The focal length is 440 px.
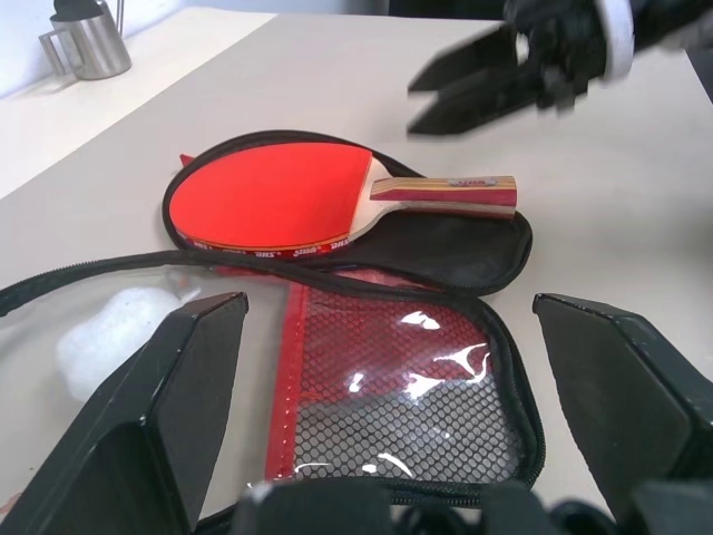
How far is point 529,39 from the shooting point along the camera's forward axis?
21.9 cm

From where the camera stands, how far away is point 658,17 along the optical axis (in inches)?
7.95

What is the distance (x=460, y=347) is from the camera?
0.237 m

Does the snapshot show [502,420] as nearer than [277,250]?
Yes

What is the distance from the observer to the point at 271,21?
742 millimetres

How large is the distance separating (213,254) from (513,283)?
199 millimetres

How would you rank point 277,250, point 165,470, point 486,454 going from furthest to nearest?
point 277,250 > point 486,454 > point 165,470

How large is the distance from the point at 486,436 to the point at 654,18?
0.693 ft

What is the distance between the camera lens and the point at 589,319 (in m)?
0.080

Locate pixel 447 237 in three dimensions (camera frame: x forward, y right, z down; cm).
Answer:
(30.5, 6.4, -2.4)

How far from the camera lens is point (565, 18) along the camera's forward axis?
0.666ft

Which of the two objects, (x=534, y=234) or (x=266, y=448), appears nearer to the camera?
(x=266, y=448)

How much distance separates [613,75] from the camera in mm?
210

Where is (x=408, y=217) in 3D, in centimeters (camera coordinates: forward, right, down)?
(32.3, 3.9, -4.0)

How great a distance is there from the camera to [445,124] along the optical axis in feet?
0.756

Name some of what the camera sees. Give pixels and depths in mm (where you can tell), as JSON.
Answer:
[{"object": "case", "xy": [400, 380], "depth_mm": 220}, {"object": "table tennis paddle", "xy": [272, 198]}]

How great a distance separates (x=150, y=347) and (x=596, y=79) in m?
0.239

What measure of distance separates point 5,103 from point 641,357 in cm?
80.0
